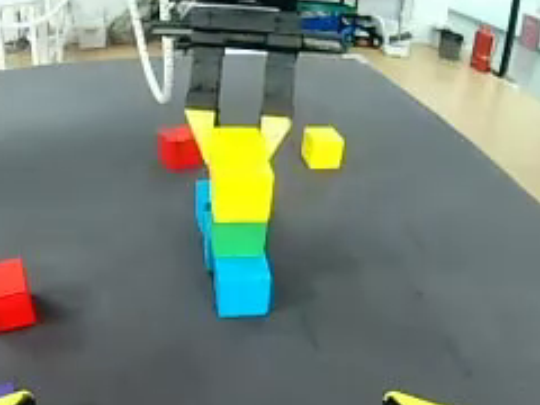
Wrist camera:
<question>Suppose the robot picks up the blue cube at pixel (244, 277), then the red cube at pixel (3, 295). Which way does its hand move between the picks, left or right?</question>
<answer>left</answer>
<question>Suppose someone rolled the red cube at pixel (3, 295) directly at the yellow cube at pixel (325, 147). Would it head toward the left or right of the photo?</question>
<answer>right</answer>
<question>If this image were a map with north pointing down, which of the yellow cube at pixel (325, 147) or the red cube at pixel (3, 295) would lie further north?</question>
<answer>the red cube</answer>
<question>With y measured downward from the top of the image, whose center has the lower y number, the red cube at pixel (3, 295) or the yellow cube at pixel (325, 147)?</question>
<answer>the yellow cube</answer>
